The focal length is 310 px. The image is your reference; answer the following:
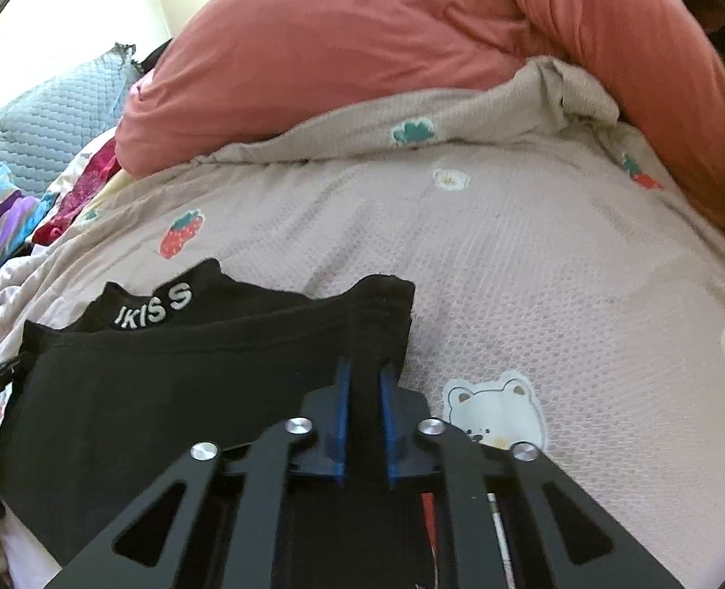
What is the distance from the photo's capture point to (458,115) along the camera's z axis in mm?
243

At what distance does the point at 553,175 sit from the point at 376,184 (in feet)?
0.538

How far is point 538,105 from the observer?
23.1 cm

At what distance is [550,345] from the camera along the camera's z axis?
135 millimetres

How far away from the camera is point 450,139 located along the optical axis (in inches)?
10.45

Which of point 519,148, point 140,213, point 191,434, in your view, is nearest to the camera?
point 191,434

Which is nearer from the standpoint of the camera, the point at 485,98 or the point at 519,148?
the point at 485,98

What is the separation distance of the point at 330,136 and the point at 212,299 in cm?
19.4

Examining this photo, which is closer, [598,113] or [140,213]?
[598,113]

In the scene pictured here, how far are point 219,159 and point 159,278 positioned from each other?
0.646 ft

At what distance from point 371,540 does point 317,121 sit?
0.334 meters

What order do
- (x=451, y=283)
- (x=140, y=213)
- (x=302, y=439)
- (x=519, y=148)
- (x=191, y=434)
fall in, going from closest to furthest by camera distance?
(x=302, y=439), (x=191, y=434), (x=451, y=283), (x=519, y=148), (x=140, y=213)

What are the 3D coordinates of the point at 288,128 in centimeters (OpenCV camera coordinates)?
(-8.6, -19.2, 30.9)

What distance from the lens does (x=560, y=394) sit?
118 millimetres

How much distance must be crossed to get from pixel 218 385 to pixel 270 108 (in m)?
0.296

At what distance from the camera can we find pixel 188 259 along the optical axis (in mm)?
251

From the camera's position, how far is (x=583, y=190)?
0.666 ft

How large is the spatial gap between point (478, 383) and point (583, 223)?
152mm

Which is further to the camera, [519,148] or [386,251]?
[519,148]

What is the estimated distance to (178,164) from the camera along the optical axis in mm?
388

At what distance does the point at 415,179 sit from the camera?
0.820ft

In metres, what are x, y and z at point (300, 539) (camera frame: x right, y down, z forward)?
(-0.026, 0.102, 0.095)

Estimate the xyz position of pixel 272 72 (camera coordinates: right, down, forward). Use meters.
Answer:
(-0.099, -0.241, 0.258)
